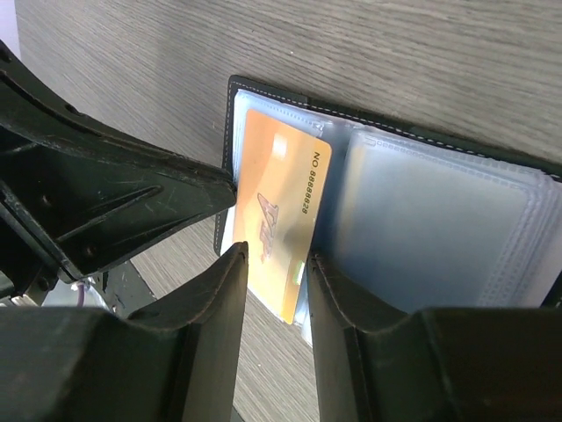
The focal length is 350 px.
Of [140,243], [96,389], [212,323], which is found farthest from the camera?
[140,243]

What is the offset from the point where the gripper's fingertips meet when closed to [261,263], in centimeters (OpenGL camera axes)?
(-0.7, -0.7, -1.5)

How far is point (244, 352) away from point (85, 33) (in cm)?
29.9

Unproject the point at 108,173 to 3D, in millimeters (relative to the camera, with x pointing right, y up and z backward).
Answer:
(-75, 16, -147)

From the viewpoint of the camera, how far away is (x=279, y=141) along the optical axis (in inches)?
5.66

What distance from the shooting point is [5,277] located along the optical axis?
0.437ft

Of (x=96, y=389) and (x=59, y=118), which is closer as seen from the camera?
(x=96, y=389)

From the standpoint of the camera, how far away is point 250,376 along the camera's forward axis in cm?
21.5

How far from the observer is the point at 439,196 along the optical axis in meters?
0.108

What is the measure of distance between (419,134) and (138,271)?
285 mm

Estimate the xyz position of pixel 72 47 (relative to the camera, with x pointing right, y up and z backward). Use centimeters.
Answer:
(-20.3, 15.8, -32.9)

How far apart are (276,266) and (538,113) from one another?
0.363 ft

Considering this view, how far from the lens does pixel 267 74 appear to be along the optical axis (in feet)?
0.511

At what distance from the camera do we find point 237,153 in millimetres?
167

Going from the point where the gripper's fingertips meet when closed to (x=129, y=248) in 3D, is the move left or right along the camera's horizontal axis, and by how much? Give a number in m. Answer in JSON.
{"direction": "left", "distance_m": 0.070}

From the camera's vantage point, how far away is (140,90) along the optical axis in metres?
0.246

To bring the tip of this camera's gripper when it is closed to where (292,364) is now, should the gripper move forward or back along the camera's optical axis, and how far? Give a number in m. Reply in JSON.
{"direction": "forward", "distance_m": 0.034}

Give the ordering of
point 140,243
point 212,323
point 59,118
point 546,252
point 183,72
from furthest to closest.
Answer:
1. point 183,72
2. point 140,243
3. point 59,118
4. point 546,252
5. point 212,323

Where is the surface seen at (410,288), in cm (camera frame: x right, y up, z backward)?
(4.5, -2.7, -12.0)

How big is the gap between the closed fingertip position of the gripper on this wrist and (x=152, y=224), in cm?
6.3

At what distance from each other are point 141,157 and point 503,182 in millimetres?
137

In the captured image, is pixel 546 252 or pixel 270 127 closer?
pixel 546 252

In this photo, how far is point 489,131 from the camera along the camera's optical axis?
9.9cm

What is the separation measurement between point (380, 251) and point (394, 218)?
0.046 ft

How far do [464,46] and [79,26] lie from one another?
0.336 metres

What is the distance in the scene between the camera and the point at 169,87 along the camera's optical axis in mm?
217
